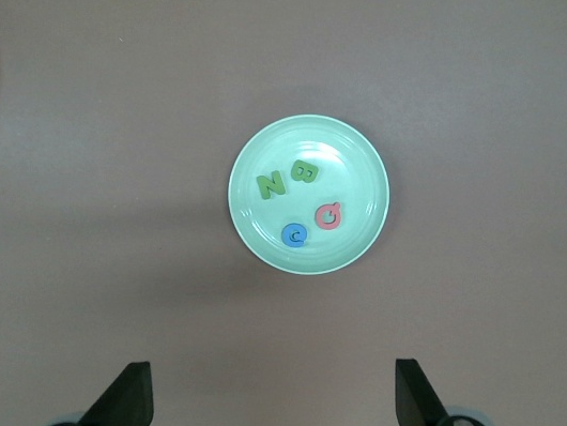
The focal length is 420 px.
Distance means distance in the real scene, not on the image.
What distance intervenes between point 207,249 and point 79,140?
8.56 inches

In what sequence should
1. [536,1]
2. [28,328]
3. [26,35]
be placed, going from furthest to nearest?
[28,328] > [26,35] > [536,1]

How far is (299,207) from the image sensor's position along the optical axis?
53.4 cm

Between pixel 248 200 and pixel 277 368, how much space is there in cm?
23.8

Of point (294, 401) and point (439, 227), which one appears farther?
point (294, 401)

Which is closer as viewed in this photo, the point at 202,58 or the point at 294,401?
the point at 202,58

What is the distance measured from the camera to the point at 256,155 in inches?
20.61

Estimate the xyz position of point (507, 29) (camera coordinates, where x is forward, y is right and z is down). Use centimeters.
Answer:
(48.6, 27.0, -22.2)

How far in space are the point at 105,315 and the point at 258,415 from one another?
257 mm

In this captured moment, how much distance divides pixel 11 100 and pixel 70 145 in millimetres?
94

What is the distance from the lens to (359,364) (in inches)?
22.11

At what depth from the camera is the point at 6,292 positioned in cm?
58.8

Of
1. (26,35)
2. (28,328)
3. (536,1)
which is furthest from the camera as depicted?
(28,328)

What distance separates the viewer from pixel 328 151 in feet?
1.707

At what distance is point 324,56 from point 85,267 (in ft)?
1.385

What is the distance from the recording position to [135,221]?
557mm

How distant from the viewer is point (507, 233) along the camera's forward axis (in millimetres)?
520

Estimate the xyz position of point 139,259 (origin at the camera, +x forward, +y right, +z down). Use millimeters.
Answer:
(565, -193, 63)

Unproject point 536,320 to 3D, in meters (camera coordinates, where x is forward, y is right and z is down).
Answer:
(0.533, 0.338, 0.143)

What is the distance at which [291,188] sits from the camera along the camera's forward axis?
0.531 metres

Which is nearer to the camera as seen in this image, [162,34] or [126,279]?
[162,34]

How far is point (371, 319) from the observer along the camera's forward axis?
551mm

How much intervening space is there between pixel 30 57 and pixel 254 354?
48.6 centimetres
